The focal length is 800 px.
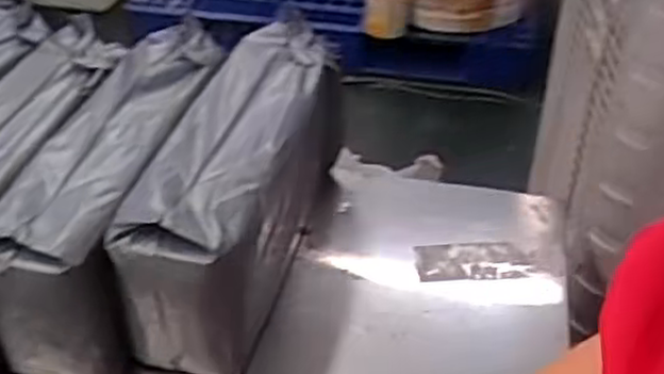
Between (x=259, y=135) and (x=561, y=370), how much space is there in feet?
1.035

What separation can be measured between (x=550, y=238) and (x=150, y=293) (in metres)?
0.408

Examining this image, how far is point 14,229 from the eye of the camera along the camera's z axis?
1.750 feet

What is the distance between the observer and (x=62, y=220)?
1.797ft

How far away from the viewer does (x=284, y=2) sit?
9.206ft

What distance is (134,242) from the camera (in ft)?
1.756

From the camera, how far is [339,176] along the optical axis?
821mm

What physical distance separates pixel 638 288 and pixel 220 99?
418 mm

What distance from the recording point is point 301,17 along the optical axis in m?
2.749

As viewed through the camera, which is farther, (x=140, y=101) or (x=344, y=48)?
(x=344, y=48)

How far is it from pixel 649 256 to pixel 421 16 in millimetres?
2202

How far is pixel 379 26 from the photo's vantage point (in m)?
2.491

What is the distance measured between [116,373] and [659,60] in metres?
0.525

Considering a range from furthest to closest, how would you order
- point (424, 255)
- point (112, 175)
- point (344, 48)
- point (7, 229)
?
1. point (344, 48)
2. point (424, 255)
3. point (112, 175)
4. point (7, 229)

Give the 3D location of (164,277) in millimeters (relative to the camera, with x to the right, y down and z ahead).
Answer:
(-119, 64, 565)

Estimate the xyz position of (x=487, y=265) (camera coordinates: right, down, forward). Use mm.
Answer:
(139, 70, 713)

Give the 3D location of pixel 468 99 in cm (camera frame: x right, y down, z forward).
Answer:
(41.9, -26.7, 244.5)

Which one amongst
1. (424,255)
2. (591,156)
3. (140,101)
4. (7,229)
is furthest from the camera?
(591,156)

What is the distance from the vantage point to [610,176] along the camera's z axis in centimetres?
79.2

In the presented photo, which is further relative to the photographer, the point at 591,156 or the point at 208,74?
the point at 591,156

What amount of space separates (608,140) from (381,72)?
1.735 meters

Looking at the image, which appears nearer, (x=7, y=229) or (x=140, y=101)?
(x=7, y=229)

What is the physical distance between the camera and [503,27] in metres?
2.660
